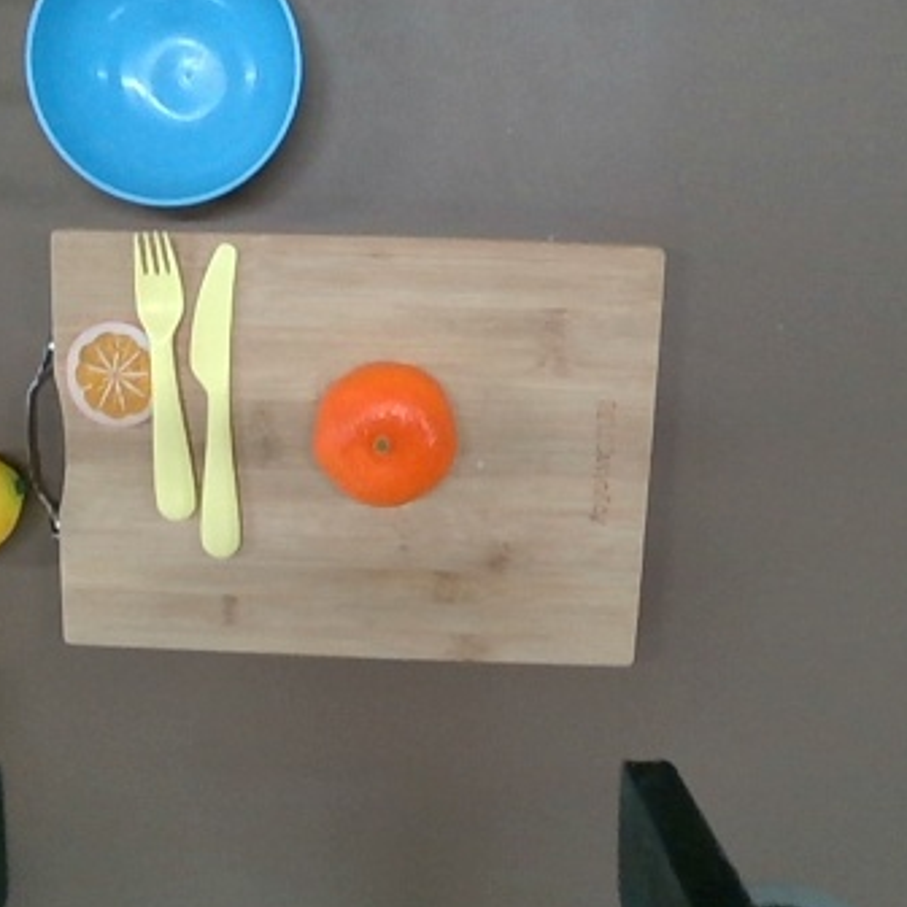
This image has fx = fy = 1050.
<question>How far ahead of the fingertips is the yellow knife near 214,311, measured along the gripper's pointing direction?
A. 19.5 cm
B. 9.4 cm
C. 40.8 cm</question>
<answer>C</answer>
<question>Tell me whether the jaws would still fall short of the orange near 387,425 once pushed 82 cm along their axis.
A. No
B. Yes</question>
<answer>A</answer>
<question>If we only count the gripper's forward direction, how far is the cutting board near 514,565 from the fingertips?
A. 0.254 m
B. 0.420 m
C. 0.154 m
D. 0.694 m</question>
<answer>B</answer>
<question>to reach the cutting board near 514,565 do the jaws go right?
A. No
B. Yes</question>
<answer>B</answer>
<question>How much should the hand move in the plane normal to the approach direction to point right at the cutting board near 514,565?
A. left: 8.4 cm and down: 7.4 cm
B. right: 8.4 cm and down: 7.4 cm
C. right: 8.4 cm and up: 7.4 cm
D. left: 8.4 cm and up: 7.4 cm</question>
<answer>B</answer>
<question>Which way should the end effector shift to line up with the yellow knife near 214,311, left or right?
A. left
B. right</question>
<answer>A</answer>
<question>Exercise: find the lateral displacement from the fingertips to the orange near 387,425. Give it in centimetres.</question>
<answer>Right: 1.3 cm.</answer>
